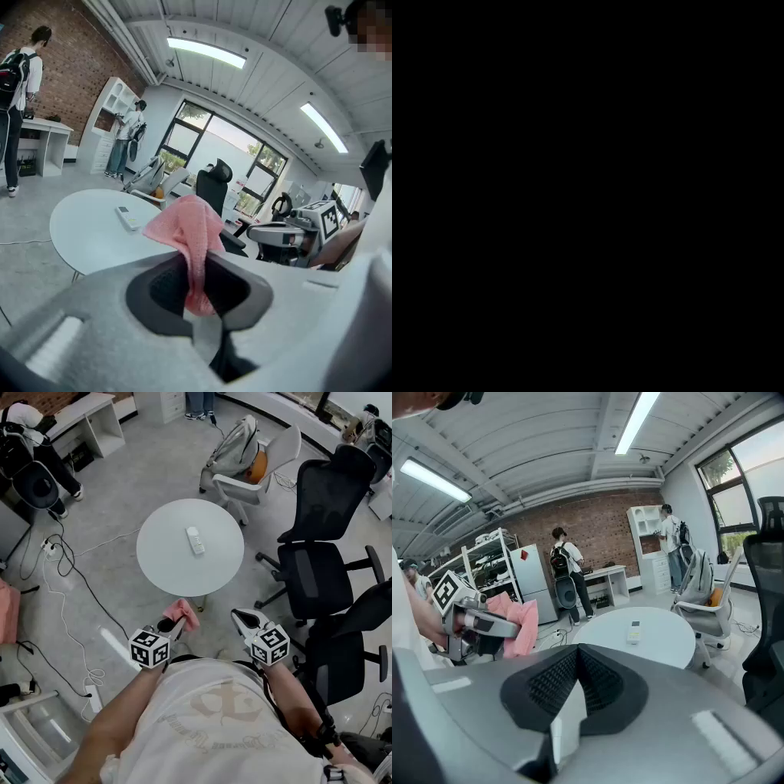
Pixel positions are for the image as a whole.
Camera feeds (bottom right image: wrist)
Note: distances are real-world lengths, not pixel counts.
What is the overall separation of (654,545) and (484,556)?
368.5 centimetres

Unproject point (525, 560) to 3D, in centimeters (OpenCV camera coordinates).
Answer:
(-104.7, -46.9, 185.9)

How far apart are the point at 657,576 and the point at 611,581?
961 millimetres

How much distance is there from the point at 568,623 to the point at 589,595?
0.852 meters

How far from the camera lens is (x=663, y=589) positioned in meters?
2.336

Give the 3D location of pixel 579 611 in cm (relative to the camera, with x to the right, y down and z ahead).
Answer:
(-15.3, 46.7, 233.0)

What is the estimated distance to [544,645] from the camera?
161.2cm

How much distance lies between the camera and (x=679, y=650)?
31.0 centimetres

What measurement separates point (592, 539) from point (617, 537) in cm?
58.5

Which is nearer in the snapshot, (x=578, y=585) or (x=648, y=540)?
(x=578, y=585)

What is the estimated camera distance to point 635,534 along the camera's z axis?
8.316 feet

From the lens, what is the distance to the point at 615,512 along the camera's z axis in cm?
250.7

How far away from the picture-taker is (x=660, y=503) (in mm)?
2594

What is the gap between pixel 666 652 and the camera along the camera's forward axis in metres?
0.326

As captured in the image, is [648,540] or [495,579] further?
[648,540]

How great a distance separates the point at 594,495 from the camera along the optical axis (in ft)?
7.718

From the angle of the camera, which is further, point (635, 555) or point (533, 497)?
point (635, 555)
